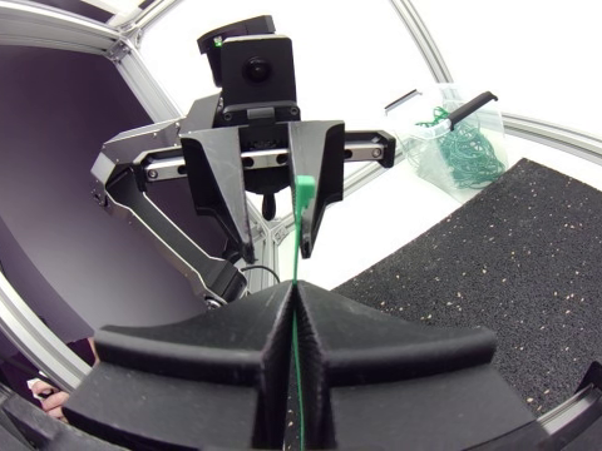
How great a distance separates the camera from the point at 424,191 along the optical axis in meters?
0.598

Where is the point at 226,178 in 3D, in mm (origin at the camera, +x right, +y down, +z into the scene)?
(-32, -20, 118)

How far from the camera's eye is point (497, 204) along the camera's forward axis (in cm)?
40.6

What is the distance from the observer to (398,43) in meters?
0.670

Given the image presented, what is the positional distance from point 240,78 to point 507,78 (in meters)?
0.659

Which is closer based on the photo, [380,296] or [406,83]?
[380,296]

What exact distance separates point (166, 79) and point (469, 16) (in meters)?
0.811

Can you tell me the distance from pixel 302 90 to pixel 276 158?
0.645 meters

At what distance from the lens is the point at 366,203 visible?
0.714 metres

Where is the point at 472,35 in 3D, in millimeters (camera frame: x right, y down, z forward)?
(417, -450, 480)

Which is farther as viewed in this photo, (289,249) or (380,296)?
(289,249)

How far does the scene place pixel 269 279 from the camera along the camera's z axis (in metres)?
0.630

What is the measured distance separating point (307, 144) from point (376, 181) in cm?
68.4

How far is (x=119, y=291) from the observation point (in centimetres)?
132.0

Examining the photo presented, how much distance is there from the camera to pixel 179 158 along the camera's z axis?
0.157m

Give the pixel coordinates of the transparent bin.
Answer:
(425,125)

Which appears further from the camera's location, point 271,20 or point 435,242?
point 435,242

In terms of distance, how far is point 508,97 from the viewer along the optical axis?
1.672 ft
